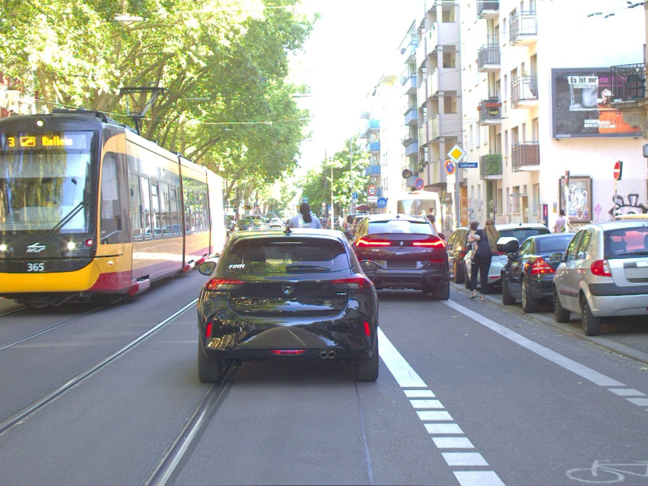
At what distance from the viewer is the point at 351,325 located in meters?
12.3

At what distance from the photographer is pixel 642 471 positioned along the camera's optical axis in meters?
8.58

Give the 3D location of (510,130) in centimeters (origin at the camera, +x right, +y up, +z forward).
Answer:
(941, 564, 7022)

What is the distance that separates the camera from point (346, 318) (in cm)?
1238

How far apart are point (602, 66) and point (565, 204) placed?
18.5 feet

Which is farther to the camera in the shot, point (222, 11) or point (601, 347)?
point (222, 11)

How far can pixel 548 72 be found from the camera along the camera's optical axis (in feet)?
195

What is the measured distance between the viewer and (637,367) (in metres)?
14.8

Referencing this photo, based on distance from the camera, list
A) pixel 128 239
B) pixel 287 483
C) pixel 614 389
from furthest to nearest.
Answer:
pixel 128 239, pixel 614 389, pixel 287 483

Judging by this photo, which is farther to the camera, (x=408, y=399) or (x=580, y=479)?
(x=408, y=399)

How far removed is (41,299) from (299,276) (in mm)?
14797

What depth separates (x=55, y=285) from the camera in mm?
23620

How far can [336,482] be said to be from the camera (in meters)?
8.11

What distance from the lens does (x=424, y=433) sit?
10094 millimetres

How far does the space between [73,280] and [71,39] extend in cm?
3006

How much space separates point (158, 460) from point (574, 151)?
4843 centimetres

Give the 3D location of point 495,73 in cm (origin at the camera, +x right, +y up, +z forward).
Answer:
(911, 890, 7346)

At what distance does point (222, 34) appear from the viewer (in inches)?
2369

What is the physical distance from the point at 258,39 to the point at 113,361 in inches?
1838

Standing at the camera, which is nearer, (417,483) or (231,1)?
(417,483)

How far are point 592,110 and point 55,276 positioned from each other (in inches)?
1404

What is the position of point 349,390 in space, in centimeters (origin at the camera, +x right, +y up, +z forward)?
(23, -132, 1248)

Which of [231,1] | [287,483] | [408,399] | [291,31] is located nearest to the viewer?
[287,483]
